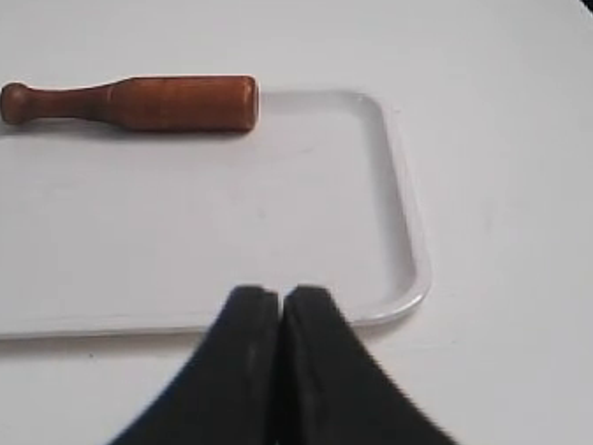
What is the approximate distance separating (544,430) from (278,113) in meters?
0.254

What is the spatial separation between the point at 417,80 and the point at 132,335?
0.884 ft

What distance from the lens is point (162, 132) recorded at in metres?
0.502

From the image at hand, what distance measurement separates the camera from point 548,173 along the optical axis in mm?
467

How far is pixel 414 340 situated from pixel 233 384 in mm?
289

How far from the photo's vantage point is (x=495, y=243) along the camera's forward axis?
1.381ft

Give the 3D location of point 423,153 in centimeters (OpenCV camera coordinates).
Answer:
(7.0, -3.8, 48.4)

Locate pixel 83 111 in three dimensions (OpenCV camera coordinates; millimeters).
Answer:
(-125, -65, 501)

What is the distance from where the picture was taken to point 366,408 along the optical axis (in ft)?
0.279

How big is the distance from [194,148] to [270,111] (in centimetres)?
5.8

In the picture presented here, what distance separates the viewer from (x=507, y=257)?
1.354ft

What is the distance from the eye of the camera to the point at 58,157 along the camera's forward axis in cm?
48.3

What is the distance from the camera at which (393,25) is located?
61.7cm

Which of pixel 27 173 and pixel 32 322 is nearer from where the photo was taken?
pixel 32 322

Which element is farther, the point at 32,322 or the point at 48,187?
the point at 48,187

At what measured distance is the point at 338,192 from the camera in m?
0.453

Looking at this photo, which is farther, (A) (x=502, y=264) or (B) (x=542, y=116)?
(B) (x=542, y=116)

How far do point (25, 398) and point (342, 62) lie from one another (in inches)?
12.49

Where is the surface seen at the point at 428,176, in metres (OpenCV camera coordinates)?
(0.070, -0.025, 0.465)

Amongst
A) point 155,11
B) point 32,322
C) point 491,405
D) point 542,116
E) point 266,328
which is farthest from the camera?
point 155,11

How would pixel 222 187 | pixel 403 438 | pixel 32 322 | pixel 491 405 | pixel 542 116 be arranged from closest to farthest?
1. pixel 403 438
2. pixel 491 405
3. pixel 32 322
4. pixel 222 187
5. pixel 542 116

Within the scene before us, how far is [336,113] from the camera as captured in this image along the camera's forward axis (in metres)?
0.517

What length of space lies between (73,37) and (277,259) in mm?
290
